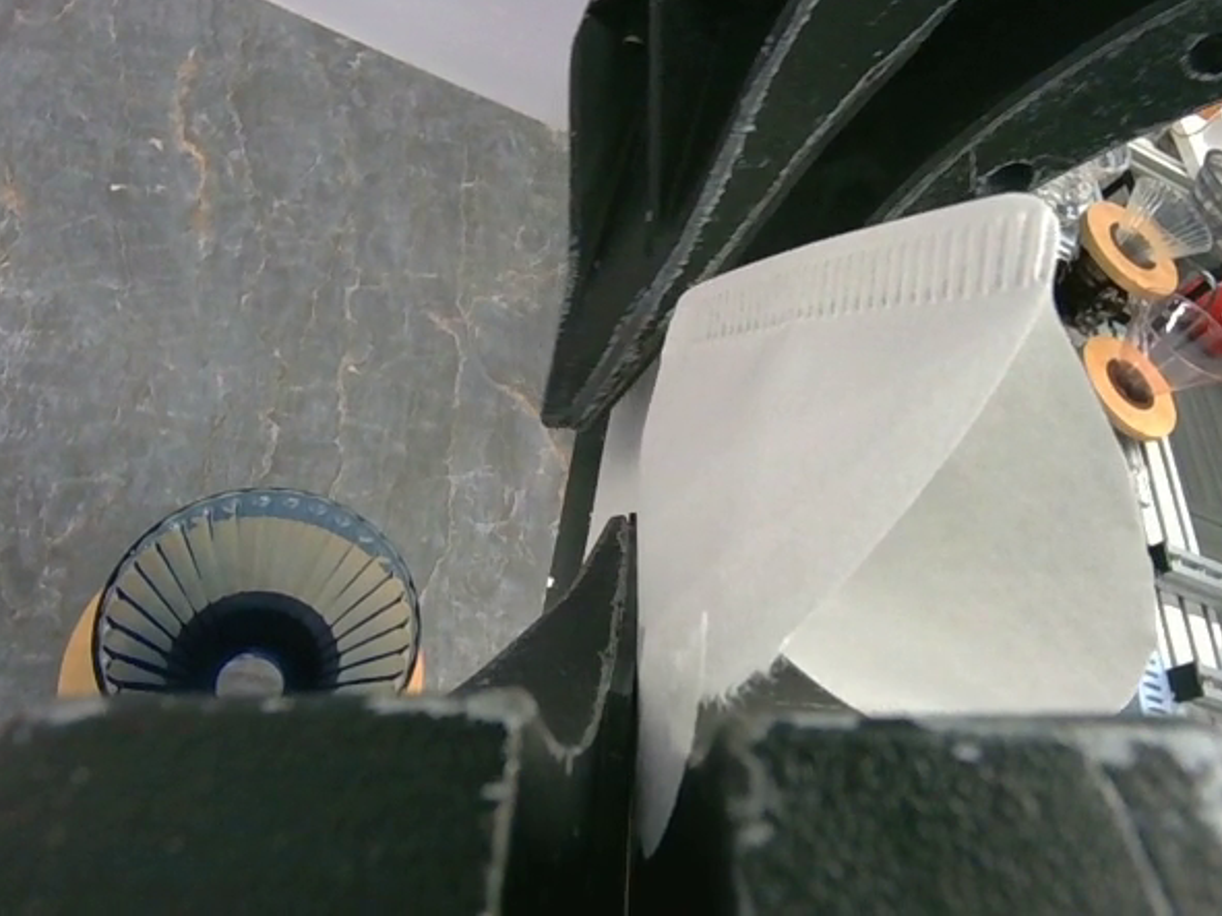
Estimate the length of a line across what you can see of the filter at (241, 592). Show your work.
Real span ~ 10.1 cm
Endpoints: (104, 592), (414, 592)
Span in the image = 414 - 104 = 310 px
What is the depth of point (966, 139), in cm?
13.2
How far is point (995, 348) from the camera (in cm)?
8.3
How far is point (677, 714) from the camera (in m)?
0.07
